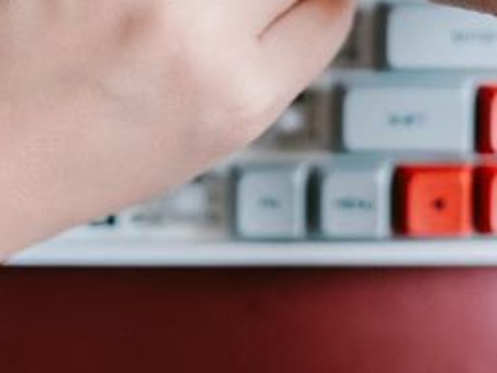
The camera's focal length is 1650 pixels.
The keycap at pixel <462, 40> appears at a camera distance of 15.3in.
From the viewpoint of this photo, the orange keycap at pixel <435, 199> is 15.4in away.
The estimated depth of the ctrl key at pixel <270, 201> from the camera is 15.5in.
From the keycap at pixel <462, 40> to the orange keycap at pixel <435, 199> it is 1.5in.
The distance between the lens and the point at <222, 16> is 14.6in.
